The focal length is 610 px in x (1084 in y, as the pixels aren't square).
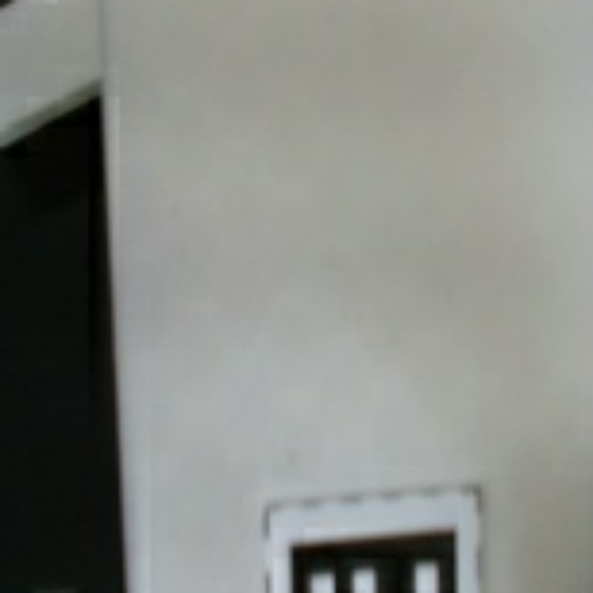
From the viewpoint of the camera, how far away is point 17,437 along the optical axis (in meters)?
0.243

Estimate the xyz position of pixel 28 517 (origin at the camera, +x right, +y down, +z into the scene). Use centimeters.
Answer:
(-10.4, 4.9, 24.6)

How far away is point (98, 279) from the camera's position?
0.237 metres

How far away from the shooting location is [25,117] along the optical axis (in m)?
0.203

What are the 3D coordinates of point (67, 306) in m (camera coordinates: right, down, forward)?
(-0.086, 0.002, 0.238)

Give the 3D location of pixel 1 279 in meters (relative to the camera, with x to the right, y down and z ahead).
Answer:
(-0.110, -0.004, 0.237)

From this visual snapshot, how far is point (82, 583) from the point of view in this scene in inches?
9.78

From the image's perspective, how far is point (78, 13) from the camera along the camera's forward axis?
19.9 centimetres

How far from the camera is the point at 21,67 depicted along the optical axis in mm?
201

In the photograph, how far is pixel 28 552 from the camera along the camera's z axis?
248 mm

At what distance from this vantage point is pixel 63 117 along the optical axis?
231 millimetres

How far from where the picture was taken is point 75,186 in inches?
9.19
